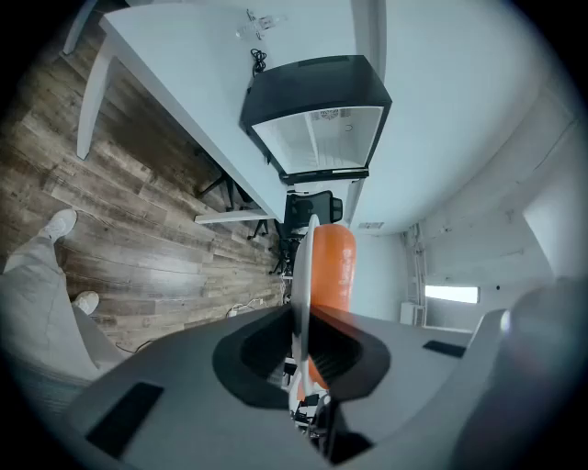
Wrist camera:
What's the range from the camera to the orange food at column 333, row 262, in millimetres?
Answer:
108 mm.
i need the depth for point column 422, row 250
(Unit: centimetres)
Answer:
239 cm.
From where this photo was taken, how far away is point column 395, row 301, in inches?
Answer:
115 in.
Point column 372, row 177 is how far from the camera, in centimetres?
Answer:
152 cm.
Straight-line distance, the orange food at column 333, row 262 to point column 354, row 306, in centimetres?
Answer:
386 cm.
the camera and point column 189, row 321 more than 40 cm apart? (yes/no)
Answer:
Yes.
